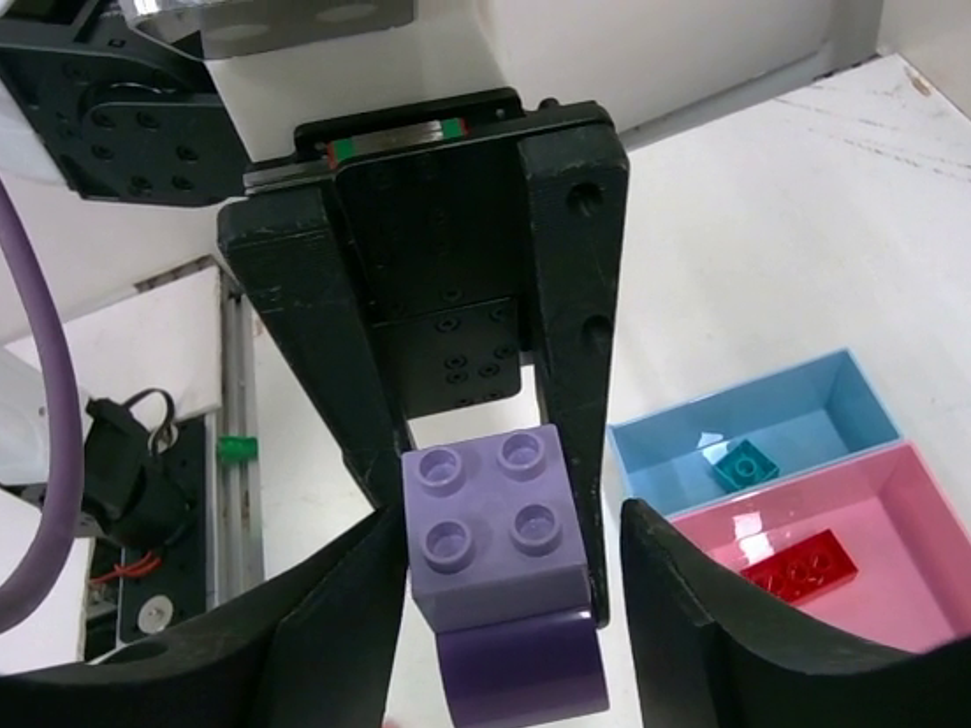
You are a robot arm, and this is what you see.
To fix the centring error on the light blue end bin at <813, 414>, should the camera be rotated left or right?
right

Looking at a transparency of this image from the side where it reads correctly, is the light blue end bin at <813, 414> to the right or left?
right

